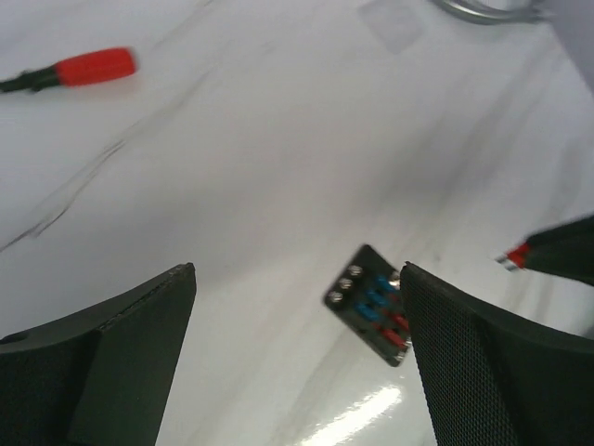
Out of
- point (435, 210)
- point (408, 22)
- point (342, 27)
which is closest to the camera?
point (435, 210)

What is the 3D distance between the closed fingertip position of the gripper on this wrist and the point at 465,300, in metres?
0.073

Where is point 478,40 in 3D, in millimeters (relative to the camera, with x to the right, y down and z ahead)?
(244, -248, 484)

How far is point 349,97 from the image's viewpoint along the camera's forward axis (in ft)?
1.240

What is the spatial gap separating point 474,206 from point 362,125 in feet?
0.495

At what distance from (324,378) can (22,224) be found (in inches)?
9.66

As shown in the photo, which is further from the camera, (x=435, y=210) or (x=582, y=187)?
(x=582, y=187)

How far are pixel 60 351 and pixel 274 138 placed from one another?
281 mm

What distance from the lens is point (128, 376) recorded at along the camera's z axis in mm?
100

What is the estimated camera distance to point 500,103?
459 mm

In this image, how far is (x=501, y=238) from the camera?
15.40 inches

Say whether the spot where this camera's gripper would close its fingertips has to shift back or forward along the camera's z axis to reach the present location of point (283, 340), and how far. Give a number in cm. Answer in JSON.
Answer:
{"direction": "forward", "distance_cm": 13.3}

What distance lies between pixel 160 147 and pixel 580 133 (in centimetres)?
54.9

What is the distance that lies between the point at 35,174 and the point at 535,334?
30.7 centimetres

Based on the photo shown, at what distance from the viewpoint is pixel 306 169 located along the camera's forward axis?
33.5 centimetres

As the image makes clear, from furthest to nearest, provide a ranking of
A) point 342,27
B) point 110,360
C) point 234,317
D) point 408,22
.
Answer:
point 408,22, point 342,27, point 234,317, point 110,360

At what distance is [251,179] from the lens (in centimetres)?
31.4

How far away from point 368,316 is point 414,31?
0.360 meters

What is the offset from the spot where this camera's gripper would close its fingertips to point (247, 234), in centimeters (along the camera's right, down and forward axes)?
(-3.4, -1.0, 14.8)

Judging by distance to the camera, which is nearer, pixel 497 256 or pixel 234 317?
pixel 234 317

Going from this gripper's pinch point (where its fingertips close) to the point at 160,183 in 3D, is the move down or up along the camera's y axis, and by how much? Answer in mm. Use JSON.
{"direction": "up", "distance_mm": 50}

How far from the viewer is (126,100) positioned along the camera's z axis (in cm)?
29.7

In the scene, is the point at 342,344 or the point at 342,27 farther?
the point at 342,27

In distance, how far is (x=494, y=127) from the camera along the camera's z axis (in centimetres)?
44.2

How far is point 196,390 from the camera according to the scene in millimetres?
253

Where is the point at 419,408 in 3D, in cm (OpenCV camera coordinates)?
(10.3, 15.4, 30.3)

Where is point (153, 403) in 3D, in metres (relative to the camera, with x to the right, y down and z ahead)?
(-0.045, 0.057, 0.114)
